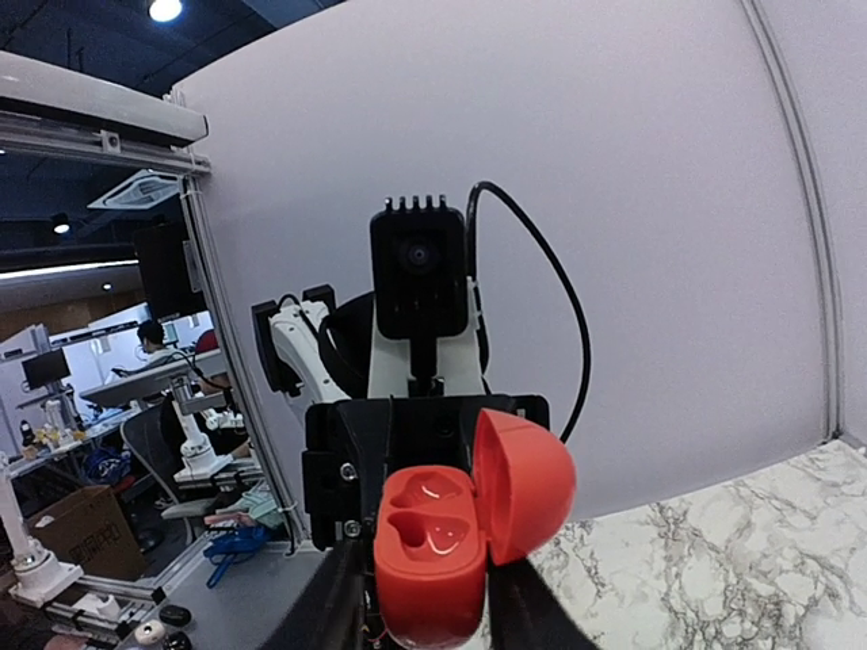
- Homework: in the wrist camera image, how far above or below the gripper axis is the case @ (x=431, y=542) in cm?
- up: 1.4 centimeters
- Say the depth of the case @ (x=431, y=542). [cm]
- 8.2 centimeters
